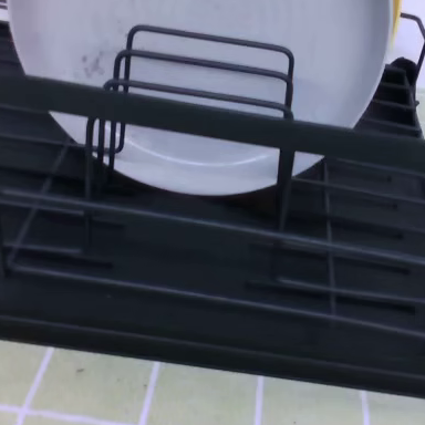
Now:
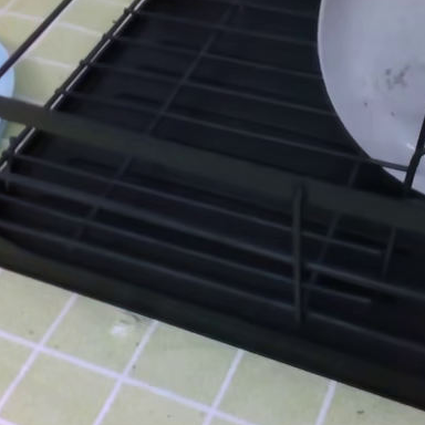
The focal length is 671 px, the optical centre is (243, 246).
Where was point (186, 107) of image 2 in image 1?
out of view
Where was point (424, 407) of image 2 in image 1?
[145, 355]
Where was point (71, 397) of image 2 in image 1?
out of view
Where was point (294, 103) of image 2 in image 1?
out of view
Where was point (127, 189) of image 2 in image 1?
out of view
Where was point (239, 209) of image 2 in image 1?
out of view
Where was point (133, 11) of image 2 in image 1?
out of view
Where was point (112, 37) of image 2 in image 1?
out of view
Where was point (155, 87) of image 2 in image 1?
out of view
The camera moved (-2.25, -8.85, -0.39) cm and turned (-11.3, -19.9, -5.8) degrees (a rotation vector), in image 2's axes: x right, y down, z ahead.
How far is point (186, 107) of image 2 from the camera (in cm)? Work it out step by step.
Same point in image 1: out of view, so can't triangulate
Depth ≈ 43.4 cm
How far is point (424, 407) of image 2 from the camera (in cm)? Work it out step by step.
Same point in image 1: (145, 355)
Lens distortion: small
Without the rotation = (145, 355) rotated by (11.3, 19.9, 5.8) degrees = (377, 222)
Disparity in y = 222 − 407 = -185 px
Pixels from centre = 222 − 246 = -24 px
Depth = (focal length × move down − pixels from centre × move ahead) / disparity = (671 × (-8.85) − (-24) × (-0.39)) / (-185) = (-5938.35 − 9.36) / (-185) = -5947.71 / (-185) = 32.1 cm
